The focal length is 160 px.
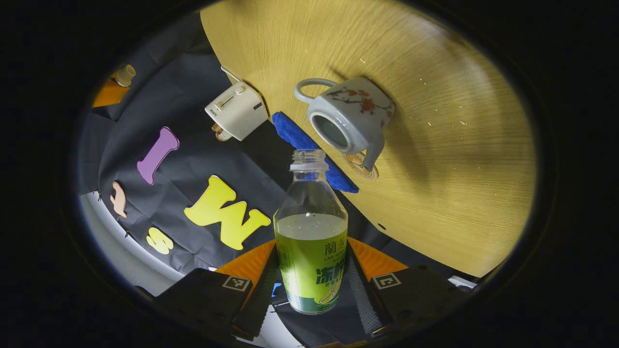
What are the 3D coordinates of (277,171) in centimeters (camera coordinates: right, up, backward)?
(-12.4, 2.1, -58.5)

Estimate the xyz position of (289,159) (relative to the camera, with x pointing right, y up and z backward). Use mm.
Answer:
(-77, 73, -592)

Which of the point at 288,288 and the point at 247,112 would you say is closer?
the point at 288,288

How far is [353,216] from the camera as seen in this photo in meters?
0.714

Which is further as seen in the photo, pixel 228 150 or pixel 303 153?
pixel 228 150

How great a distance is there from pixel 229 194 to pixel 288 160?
0.939 feet

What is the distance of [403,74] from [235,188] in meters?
0.623

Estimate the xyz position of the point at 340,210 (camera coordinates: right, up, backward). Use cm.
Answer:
(2.3, -2.9, -11.1)

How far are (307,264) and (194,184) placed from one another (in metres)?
0.635

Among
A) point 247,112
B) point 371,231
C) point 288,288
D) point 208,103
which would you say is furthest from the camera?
point 371,231

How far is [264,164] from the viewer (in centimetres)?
57.2

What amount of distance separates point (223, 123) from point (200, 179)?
1.063ft

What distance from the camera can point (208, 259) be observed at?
0.567 m

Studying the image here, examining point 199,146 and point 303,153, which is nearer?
point 303,153

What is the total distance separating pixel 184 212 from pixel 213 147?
37.7cm

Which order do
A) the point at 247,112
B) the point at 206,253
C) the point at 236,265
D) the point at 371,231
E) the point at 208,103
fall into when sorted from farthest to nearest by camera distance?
1. the point at 371,231
2. the point at 206,253
3. the point at 208,103
4. the point at 247,112
5. the point at 236,265

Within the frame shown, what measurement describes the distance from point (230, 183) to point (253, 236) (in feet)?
0.939

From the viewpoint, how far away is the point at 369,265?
83 millimetres

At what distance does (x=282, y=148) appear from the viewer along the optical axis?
58.6 centimetres

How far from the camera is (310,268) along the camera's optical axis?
3.65 inches

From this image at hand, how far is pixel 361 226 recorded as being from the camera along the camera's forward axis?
738mm

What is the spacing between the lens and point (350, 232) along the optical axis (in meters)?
0.725

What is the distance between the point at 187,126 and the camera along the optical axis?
459mm
